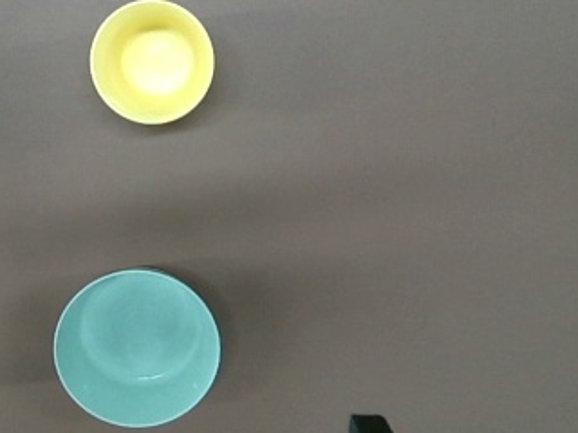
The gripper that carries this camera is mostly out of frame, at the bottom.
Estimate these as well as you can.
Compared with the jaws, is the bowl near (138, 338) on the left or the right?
Left
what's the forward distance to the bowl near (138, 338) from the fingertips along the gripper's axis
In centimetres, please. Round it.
38 centimetres
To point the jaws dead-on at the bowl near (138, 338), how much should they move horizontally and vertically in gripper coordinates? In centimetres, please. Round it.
3 centimetres to the left and 11 centimetres down
